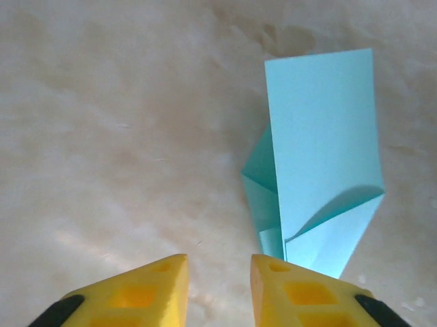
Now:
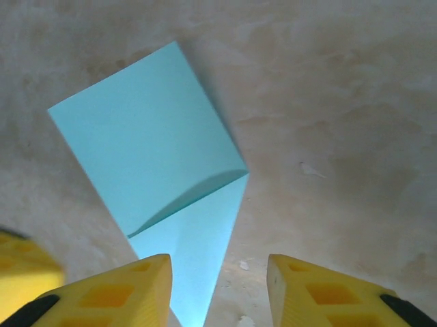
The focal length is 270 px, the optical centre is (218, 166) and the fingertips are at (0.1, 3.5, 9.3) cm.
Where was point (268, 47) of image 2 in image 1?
[431, 91]
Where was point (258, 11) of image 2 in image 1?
[430, 55]
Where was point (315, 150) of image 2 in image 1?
out of view
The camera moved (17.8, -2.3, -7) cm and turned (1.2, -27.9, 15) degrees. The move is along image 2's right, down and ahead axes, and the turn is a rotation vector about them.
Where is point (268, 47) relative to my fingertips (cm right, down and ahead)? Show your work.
Same point in image 1: (431, 91)
Lens distortion: small
Without the rotation = (431, 91) rotated by (-1.2, 27.9, -15) degrees = (748, -87)
Parallax in x = 748 - 268 = 480 px
Pixels from centre = 748 - 218 = 530 px
Depth = (focal length · move right - pixels from centre · move ahead) / parallax = (270 · 17.8 - 530 · (-7)) / 480 = (4806 - (-3710)) / 480 = 8516 / 480 = 17.7 cm
Right of the camera = (x - centre x) · depth / focal length = (268 - 218) · 17.7 / 270 = 3.3 cm
Down from the camera = (y - centre y) · depth / focal length = (47 - 166) · 17.7 / 270 = -7.8 cm
Offset = (right, down, depth) - fingertips = (3.3, -7.8, 17.7) - (0.1, 3.5, 9.3) = (3.2, -11.3, 8.4) cm
Would closing now pinch that exact spot? no
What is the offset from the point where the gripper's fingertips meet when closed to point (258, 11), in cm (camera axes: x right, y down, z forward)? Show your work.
Same point in image 1: (430, 55)
Lens distortion: small
Without the rotation = (430, 55) rotated by (-1.2, 27.9, -15) degrees = (719, -144)
Parallax in x = 719 - 258 = 461 px
Pixels from centre = 719 - 218 = 501 px
Depth = (focal length · move right - pixels from centre · move ahead) / parallax = (270 · 17.8 - 501 · (-7)) / 461 = (4806 - (-3507)) / 461 = 8313 / 461 = 18.0 cm
Right of the camera ≈ 2.7 cm
Down from the camera ≈ -10.5 cm
Offset = (right, down, depth) - fingertips = (2.7, -10.5, 18.0) - (0.1, 3.5, 9.3) = (2.6, -14.0, 8.7) cm
Would closing now pinch that exact spot? no
